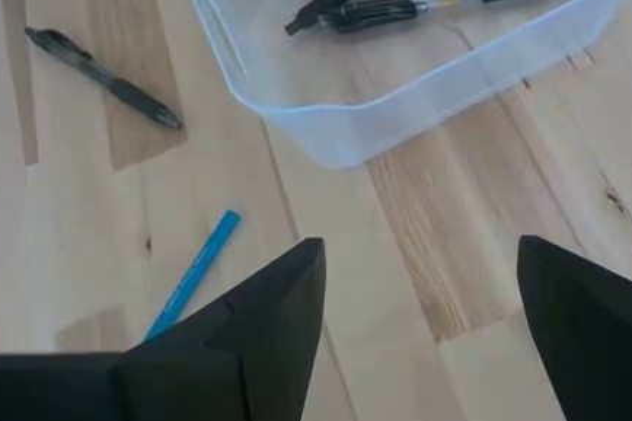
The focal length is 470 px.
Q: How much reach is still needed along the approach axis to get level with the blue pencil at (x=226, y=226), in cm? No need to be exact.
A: around 12 cm
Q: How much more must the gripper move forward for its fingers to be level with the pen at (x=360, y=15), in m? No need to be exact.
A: around 0.18 m
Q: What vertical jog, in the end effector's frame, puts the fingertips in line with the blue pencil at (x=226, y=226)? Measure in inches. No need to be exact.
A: 2 in down
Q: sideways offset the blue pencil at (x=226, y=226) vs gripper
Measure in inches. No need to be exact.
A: 3 in to the left
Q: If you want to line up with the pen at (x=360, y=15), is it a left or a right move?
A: left
